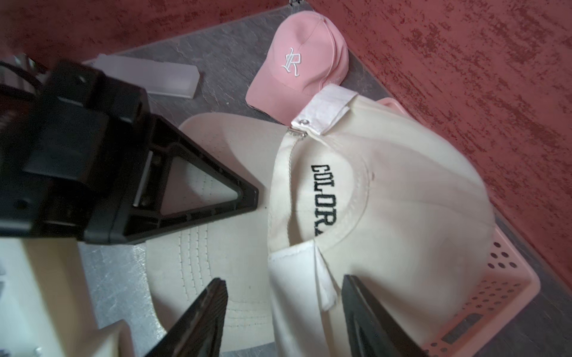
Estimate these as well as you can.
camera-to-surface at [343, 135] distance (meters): 0.159
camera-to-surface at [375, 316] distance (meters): 0.073
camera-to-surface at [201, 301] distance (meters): 0.078
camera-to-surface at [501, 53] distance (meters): 0.328
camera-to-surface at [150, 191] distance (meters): 0.109
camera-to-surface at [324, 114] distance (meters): 0.173
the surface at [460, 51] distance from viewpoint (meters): 0.372
